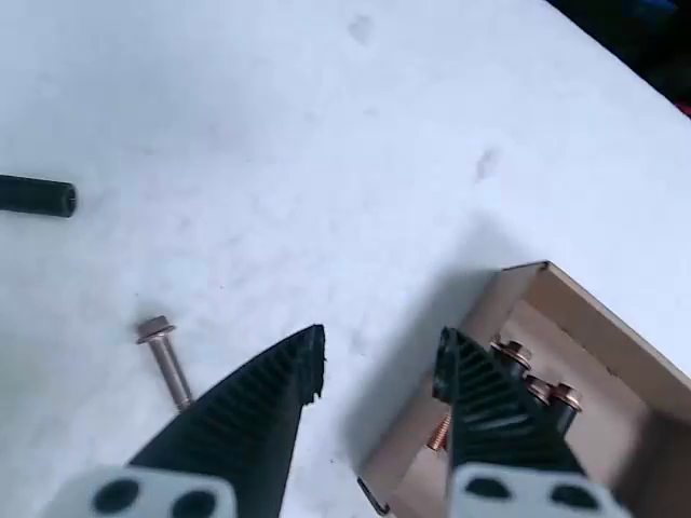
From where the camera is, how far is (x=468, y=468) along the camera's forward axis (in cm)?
7.9

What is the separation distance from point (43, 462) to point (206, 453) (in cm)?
20.2

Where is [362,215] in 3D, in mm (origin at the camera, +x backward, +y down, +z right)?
(-270, -24, 3)

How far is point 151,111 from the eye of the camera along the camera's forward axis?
25.3cm

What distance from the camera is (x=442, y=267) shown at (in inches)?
10.88

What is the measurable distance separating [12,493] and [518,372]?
25.5 cm

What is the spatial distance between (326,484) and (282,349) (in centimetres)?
16.9

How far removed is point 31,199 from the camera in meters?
0.23

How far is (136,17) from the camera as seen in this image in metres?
0.26

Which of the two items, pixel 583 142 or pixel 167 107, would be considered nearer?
pixel 167 107

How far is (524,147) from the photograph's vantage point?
292 mm

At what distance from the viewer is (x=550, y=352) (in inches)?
11.15

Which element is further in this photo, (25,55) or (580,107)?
(580,107)

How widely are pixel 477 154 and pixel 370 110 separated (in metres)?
0.07

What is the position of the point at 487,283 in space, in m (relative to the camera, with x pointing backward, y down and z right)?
(-0.280, 0.014, 0.075)

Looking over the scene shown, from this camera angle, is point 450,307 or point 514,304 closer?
point 514,304

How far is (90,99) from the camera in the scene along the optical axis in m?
0.25

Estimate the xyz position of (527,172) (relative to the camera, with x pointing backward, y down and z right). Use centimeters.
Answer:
(-29.1, -5.2, 10.2)

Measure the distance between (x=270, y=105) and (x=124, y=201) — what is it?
0.09m

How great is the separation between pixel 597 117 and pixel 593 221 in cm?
6.6

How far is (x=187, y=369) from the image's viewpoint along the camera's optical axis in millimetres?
247
